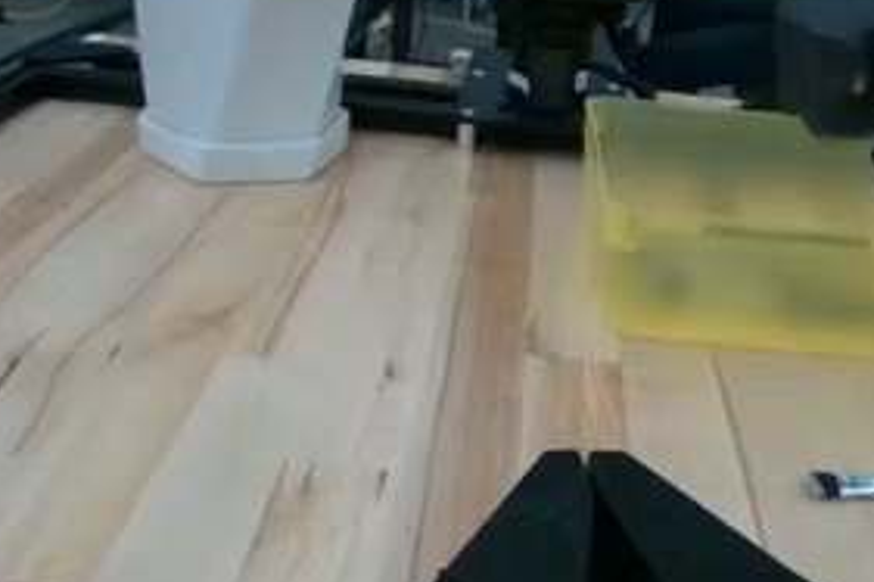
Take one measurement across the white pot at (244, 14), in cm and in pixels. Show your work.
True size ≈ 11.9 cm
Edges: (141, 48), (343, 48)
Apparent size = 343 − 141 = 202 px
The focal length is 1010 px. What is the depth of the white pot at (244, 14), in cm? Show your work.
Distance = focal length × true size ÷ apparent size = 1010 × 11.9 ÷ 202 = 59.5 cm
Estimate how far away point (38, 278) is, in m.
0.485
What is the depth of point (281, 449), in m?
0.385
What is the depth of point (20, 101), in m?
0.697
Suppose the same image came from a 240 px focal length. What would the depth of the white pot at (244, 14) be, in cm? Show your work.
Distance = focal length × true size ÷ apparent size = 240 × 11.9 ÷ 202 = 14.1 cm
